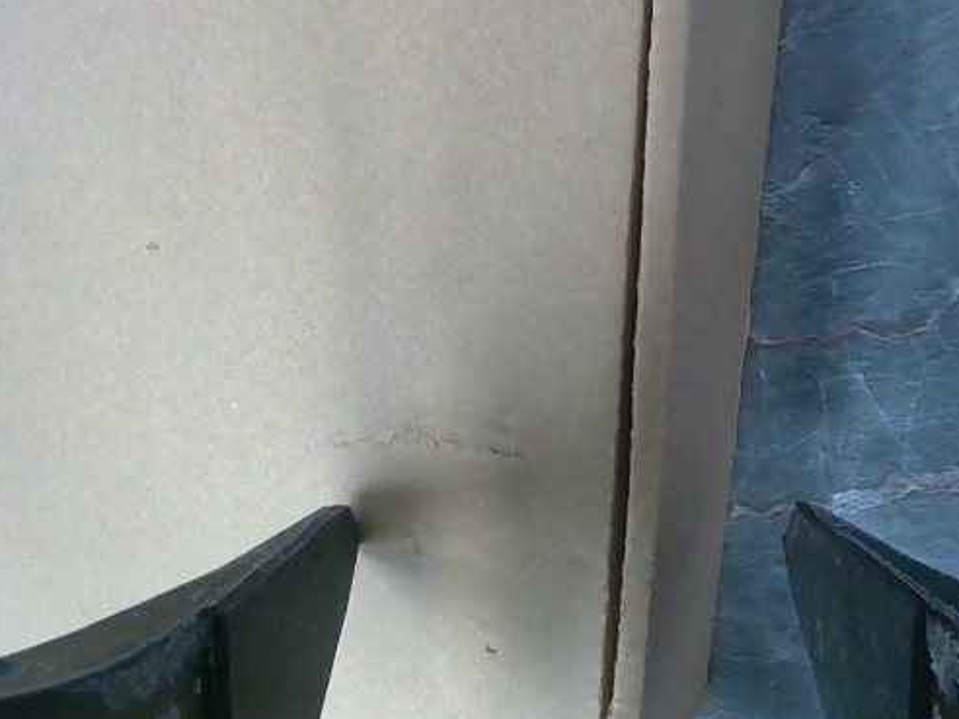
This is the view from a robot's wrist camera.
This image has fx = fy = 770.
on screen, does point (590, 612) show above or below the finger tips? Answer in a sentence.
Point (590, 612) appears below the finger tips in the picture.
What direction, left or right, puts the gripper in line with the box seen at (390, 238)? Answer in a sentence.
For alignment with the box seen at (390, 238), the direction of travel is left.
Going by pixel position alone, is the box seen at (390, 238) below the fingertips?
No.
